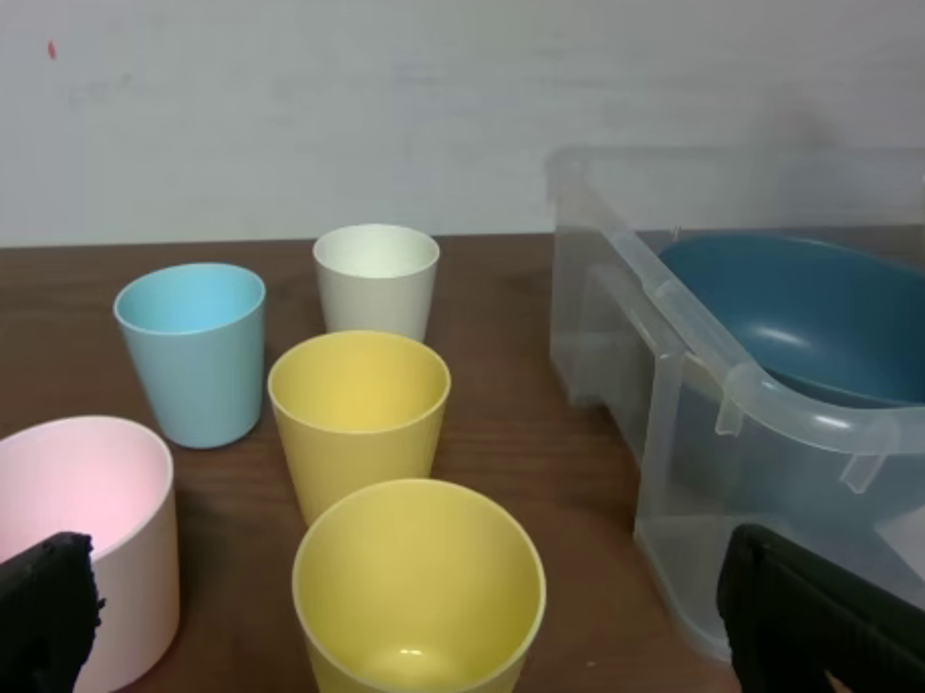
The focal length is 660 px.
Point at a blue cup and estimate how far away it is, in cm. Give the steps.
Location: (186, 309)
Endpoints: (190, 264), (190, 446)
Size in pixels = 446 − 264 = 182 px
Actual size ≈ 10.1 cm
Depth = focal length × actual size ÷ size in pixels = 660 × 10.1 ÷ 182 = 36.6 cm
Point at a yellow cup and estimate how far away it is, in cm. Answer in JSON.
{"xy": [357, 383], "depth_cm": 32.1}
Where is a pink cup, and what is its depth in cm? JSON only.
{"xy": [75, 474], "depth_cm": 26.2}
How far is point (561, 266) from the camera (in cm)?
40.6
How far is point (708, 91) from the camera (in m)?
0.577
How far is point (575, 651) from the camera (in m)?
0.264
